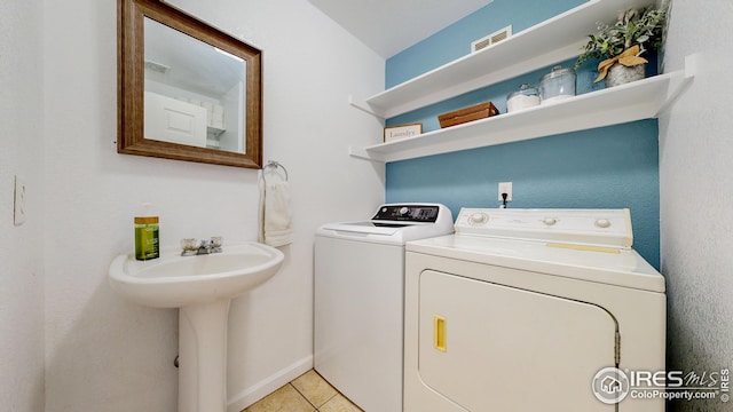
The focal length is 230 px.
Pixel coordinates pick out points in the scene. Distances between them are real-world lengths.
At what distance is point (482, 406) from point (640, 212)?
1132mm

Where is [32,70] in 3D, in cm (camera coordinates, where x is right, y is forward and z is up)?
(-103, 72, 42)

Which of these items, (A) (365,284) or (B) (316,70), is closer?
(A) (365,284)

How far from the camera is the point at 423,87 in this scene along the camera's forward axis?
1.72 metres

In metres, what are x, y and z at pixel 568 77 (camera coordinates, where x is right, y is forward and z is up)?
(1.00, 1.16, 0.64)

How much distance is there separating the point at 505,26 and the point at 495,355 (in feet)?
6.00

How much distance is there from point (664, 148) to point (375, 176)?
1.59m

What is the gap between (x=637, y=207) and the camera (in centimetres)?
110

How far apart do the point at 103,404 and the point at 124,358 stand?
6.2 inches

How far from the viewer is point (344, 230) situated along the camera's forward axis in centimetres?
139

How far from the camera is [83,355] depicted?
0.87 m

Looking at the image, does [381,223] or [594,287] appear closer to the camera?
[594,287]

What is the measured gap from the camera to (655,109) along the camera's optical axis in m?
1.00

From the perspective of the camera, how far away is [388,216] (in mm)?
1766

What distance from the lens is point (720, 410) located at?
1.67 feet

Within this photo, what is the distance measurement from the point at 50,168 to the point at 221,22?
96 cm

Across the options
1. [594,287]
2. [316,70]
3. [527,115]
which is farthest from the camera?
[316,70]

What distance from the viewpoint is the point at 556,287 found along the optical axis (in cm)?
71

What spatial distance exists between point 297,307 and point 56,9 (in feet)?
5.38

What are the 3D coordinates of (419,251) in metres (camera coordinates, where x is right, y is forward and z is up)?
(0.24, 1.04, -0.20)

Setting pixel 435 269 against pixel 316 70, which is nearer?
pixel 435 269

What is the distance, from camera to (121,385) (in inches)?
37.4

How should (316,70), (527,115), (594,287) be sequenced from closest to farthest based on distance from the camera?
(594,287) < (527,115) < (316,70)
